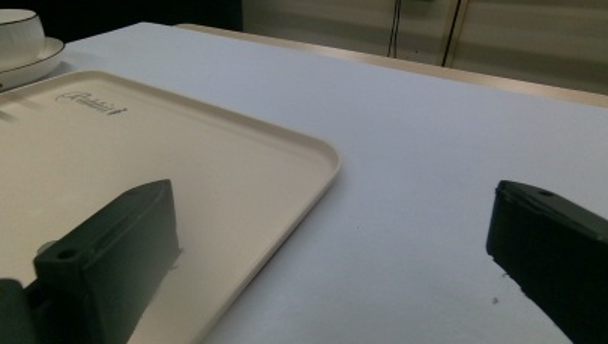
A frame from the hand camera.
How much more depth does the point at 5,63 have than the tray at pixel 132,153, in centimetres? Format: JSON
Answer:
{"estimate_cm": 10.6}
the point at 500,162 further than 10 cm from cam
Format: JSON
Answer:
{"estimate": true}
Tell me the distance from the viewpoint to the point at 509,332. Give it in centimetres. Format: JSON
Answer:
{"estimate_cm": 15.7}
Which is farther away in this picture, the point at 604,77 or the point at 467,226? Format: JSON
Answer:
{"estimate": "point at 604,77"}
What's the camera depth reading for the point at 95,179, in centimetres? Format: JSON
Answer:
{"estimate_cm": 24.8}
